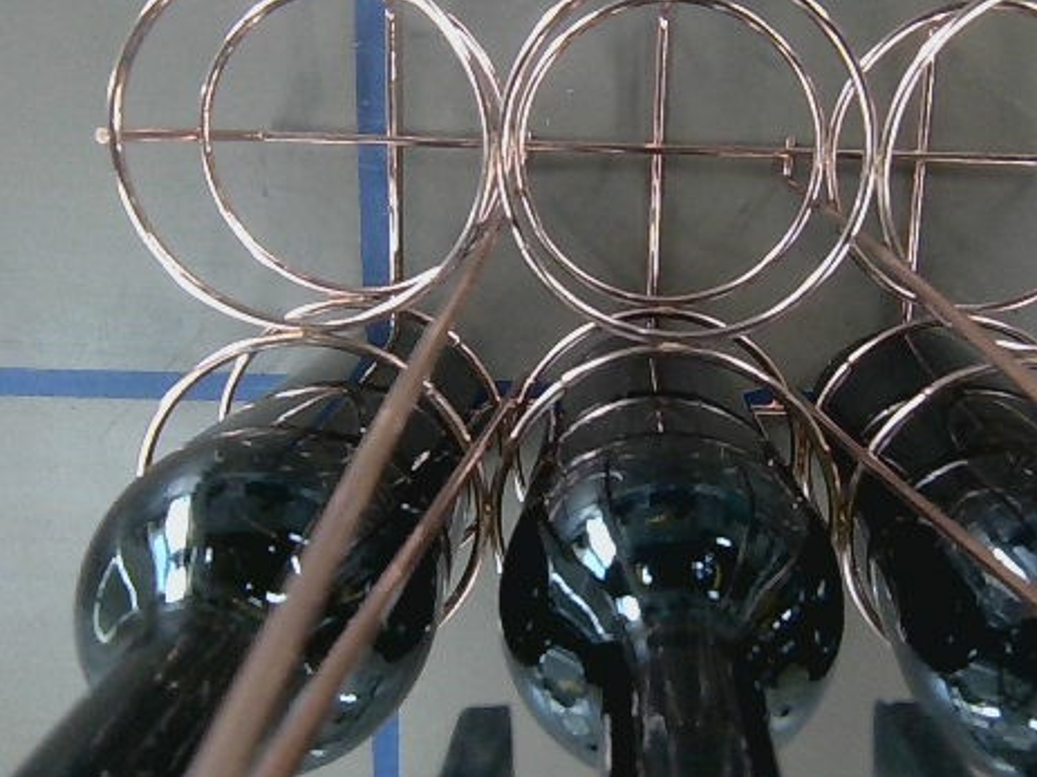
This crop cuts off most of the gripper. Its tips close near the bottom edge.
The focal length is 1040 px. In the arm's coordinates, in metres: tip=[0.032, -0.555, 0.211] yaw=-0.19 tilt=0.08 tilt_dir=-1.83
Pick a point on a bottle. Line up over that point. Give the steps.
Bottle: at (670, 590)
Where the gripper would land: (652, 437)
Offset right in the picture ≈ -0.001 m
Offset up in the picture ≈ 0.017 m (as if seen from straight overhead; perspective puts the point's pixel below the landing spot)
Picture right, in the arm's axes = (cos(yaw), sin(yaw)) = (cos(-0.19), sin(-0.19)) = (0.982, -0.189)
Picture up, in the arm's axes = (-sin(yaw), cos(yaw)) = (0.189, 0.982)
Move = offset right · picture right + offset up · picture up = -0.001 · (0.982, -0.189) + 0.017 · (0.189, 0.982) = (0.002, 0.017) m
Goal = tip + move = (0.032, -0.555) + (0.002, 0.017) = (0.034, -0.538) m
Distance to move = √(0.002² + 0.017²) = 0.017 m
Lined up to begin with (within 0.02 m)? 0.017 < 0.02, so yes
